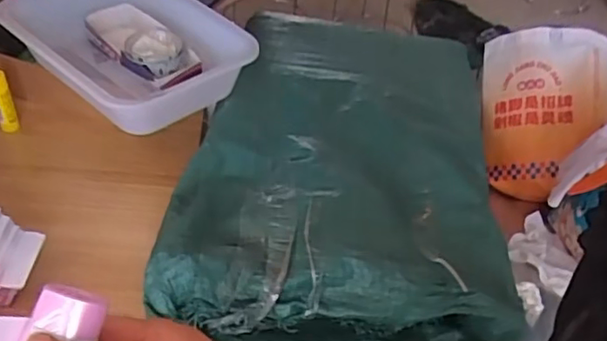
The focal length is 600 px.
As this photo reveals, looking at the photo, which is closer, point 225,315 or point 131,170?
point 225,315

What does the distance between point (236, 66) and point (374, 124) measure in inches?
9.45

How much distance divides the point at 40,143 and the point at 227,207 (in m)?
0.346

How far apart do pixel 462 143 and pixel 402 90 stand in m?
0.166

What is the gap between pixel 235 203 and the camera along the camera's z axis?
82.7 centimetres

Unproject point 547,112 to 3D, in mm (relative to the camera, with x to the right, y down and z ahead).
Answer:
(415, -98, 994)

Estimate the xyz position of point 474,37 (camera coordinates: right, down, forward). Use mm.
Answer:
(811, -625, 2812)

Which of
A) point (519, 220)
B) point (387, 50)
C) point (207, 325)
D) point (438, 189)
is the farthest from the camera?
point (387, 50)

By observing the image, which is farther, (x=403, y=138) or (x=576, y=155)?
(x=403, y=138)

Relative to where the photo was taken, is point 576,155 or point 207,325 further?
point 576,155

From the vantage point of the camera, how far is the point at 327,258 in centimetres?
74.5

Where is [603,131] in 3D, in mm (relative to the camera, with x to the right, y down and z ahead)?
(419, -54, 812)

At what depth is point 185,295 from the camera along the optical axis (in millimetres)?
712

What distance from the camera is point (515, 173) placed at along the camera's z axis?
1.002 meters

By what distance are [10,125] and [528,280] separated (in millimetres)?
837

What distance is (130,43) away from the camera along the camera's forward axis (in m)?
0.941

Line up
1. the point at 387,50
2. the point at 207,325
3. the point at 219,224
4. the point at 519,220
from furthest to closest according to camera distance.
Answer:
the point at 387,50, the point at 519,220, the point at 219,224, the point at 207,325

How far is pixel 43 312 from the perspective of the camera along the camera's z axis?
260 millimetres

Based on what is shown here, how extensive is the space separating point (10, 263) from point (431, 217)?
0.539m

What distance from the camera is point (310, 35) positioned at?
116.3 cm

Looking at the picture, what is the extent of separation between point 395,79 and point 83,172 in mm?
556

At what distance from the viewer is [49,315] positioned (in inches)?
10.21

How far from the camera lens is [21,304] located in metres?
0.724
